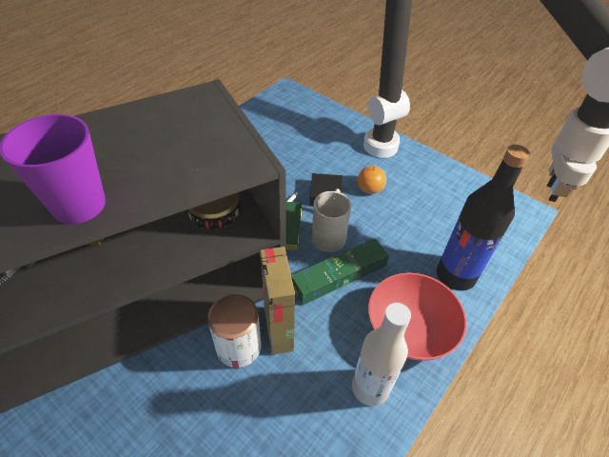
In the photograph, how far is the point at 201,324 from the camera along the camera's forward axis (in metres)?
0.766

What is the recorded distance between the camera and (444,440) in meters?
1.503

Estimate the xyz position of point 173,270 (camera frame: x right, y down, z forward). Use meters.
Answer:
(-0.192, 0.062, 0.662)

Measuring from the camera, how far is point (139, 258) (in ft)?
2.212

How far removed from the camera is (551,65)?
10.123ft

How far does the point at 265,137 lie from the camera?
3.625 feet

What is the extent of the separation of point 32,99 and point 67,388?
2.528 metres

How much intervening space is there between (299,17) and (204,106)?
3.089 meters

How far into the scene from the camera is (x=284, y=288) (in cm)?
61.7

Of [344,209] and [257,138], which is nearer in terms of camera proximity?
[257,138]

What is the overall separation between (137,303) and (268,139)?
1.675 feet

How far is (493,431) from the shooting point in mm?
1525

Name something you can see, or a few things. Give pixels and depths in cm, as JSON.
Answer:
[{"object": "box", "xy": [339, 270], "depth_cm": 81.2}, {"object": "bottle", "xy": [382, 357], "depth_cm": 58.0}]

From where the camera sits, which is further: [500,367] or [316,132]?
[500,367]

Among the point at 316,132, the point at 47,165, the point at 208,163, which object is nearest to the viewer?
the point at 47,165

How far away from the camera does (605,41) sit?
0.539m

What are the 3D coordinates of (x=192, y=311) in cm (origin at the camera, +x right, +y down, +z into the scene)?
(-19.3, 14.4, 77.9)

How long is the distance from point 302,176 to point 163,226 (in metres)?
0.391
